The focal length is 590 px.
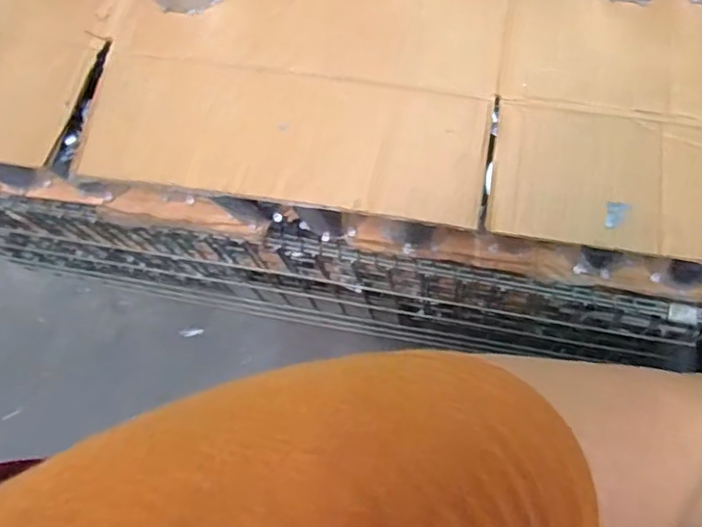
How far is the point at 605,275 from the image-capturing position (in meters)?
0.650

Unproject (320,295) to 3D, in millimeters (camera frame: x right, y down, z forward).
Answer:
(-44, 47, 981)

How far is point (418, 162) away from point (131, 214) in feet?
1.249

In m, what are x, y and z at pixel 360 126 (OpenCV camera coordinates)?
(0.012, -0.144, 0.601)

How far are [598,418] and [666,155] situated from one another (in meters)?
0.426

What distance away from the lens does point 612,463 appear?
0.717 feet

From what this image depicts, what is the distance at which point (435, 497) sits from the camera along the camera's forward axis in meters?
0.158

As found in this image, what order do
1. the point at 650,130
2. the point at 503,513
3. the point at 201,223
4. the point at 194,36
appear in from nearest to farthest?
the point at 503,513 → the point at 650,130 → the point at 194,36 → the point at 201,223

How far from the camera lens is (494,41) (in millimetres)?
609

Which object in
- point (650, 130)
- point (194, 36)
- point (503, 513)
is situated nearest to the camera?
point (503, 513)

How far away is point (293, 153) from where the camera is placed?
59.9 centimetres

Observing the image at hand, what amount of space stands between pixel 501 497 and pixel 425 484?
0.034 metres

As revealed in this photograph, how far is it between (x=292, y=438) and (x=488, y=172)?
1.545 ft

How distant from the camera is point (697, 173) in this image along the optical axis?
0.542 metres

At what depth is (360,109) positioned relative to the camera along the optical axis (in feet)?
1.981

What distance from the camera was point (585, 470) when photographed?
20.9cm

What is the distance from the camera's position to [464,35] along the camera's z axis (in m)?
0.614

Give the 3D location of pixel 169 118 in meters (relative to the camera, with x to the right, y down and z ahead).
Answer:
(-0.188, -0.157, 0.641)

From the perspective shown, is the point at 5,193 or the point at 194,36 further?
the point at 5,193

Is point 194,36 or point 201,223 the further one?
point 201,223

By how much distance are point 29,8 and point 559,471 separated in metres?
0.739

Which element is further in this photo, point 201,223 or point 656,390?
point 201,223

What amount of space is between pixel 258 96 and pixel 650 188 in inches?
16.51
